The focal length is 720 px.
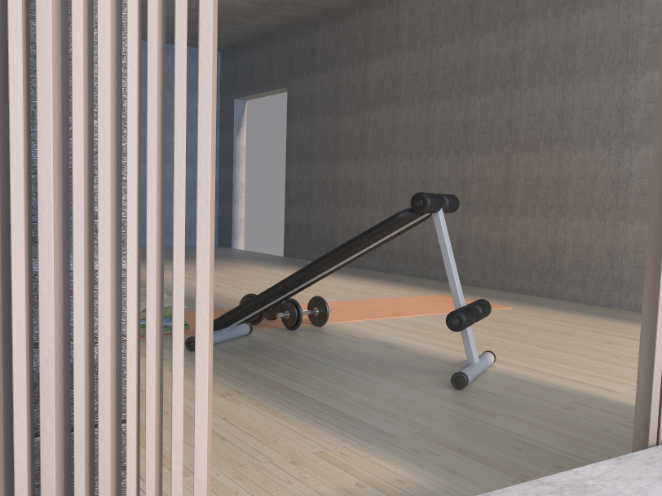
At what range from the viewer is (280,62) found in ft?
29.3

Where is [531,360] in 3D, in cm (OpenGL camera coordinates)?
(92, -52, -333)

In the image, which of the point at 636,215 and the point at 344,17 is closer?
the point at 636,215

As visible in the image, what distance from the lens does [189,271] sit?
680cm

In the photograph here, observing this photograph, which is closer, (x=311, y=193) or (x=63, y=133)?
(x=63, y=133)

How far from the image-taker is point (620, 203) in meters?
5.09

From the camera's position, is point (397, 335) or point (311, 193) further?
point (311, 193)

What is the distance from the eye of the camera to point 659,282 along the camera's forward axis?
54.6 inches

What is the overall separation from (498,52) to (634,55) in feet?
4.12

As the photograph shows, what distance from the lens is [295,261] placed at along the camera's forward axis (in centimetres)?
821

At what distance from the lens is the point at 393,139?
7138 millimetres

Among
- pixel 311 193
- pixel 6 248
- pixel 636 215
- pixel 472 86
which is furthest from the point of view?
pixel 311 193

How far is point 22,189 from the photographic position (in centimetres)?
73

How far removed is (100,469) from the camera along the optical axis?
80 cm

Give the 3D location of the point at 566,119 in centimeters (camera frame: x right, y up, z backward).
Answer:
(175, 96, -546)

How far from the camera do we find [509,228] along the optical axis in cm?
592

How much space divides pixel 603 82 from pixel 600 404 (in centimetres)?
324

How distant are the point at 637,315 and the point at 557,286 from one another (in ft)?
2.55

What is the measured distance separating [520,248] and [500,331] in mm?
1916

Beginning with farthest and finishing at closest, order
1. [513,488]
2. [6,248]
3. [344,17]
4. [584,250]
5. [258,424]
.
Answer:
[344,17], [584,250], [258,424], [513,488], [6,248]

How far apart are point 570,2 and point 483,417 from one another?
4033mm

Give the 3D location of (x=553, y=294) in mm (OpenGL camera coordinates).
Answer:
(1702, -356, -5558)

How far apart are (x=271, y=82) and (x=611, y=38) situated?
4.84 meters
